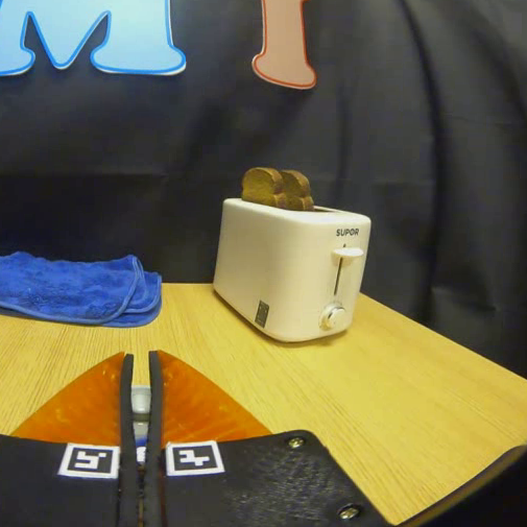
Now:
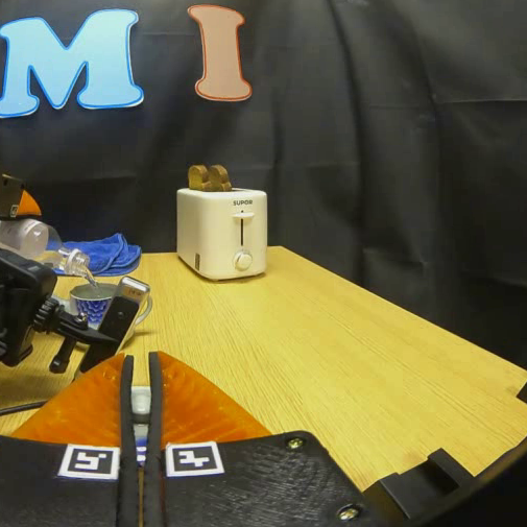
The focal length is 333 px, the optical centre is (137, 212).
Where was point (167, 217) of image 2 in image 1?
[198, 234]
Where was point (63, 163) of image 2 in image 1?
[59, 147]
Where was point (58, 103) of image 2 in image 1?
[63, 61]
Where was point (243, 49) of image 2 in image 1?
[308, 28]
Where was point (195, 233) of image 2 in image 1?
[266, 271]
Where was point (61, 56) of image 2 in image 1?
[73, 2]
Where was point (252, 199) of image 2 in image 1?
[357, 228]
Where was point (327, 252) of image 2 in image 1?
[386, 289]
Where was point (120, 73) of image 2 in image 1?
[155, 30]
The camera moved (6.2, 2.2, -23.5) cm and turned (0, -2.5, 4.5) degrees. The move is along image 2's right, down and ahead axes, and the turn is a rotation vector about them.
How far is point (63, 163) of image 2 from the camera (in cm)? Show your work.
Same point in image 1: (59, 147)
Lens distortion: too large to triangulate
Estimated depth ≈ 73.7 cm
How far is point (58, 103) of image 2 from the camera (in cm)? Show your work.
Same point in image 1: (63, 61)
Lens distortion: too large to triangulate
Estimated depth ≈ 71.4 cm
